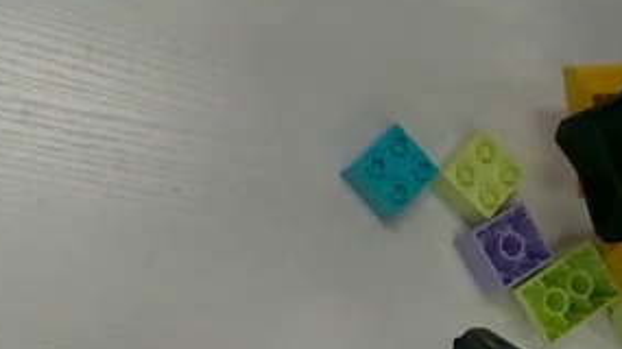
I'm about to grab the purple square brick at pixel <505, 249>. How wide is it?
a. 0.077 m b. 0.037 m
b
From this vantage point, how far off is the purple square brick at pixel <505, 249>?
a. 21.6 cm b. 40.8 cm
b
